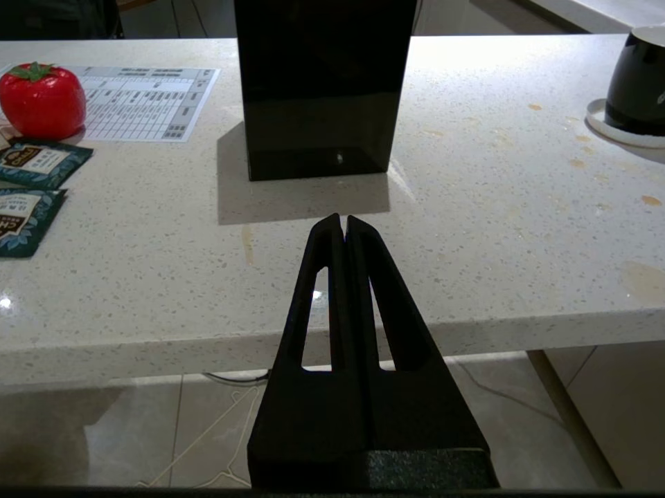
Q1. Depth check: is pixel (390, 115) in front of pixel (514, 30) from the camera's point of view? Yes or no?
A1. Yes.

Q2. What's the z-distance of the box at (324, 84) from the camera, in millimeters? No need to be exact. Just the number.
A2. 372

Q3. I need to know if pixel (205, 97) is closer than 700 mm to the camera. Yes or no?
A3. Yes.

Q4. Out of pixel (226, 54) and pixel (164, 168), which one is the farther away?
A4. pixel (226, 54)

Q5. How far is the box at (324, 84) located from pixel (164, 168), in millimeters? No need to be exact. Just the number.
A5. 180

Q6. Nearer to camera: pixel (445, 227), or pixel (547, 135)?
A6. pixel (445, 227)

